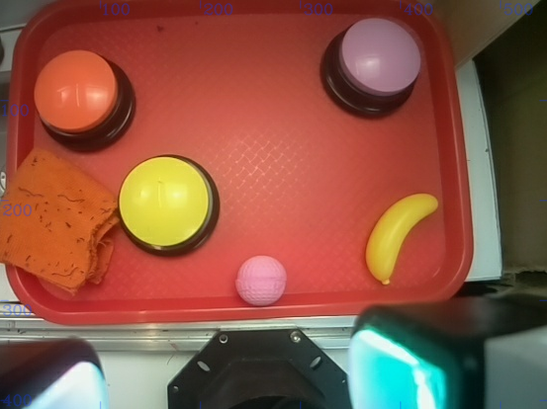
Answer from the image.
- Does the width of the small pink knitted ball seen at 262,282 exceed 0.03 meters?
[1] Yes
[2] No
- 1
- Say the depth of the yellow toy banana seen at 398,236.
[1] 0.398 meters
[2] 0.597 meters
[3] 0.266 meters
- 3
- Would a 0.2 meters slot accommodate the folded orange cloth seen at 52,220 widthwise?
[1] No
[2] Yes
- 2
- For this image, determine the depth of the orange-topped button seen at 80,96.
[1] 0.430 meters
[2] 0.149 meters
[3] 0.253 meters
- 3
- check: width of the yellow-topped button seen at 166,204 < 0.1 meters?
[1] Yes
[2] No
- 1
